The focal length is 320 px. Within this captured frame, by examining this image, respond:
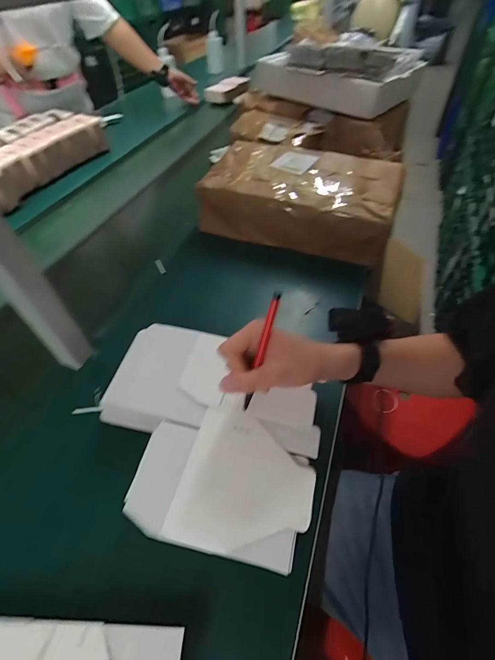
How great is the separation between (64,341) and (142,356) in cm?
11.9

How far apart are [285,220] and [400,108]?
57.5 centimetres

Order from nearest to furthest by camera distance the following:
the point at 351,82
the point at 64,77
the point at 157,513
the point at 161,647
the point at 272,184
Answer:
the point at 161,647, the point at 157,513, the point at 272,184, the point at 351,82, the point at 64,77

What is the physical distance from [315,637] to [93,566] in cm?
48.0

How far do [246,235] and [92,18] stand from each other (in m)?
1.289

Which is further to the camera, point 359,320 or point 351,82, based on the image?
point 351,82

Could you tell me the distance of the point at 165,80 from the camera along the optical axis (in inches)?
52.67

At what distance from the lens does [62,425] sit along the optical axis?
1.775ft

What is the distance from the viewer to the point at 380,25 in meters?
1.670

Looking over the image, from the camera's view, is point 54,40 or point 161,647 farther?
point 54,40

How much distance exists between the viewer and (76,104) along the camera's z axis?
143.4cm

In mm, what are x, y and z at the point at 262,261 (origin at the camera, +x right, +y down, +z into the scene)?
(32, -152, 709)

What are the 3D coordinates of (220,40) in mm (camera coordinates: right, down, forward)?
(-156, -1648, 1832)

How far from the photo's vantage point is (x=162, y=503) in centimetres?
34.8

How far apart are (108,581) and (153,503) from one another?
0.211 m

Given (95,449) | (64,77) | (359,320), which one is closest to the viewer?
(359,320)

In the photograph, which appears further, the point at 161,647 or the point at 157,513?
the point at 157,513

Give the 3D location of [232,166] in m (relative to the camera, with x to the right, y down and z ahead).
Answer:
(-0.034, -0.357, 0.700)

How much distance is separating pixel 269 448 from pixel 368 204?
48.4 cm

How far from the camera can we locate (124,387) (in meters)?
0.422

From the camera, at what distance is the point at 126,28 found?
1.306 m

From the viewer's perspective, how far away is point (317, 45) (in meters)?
1.060

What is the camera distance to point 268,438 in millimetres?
384
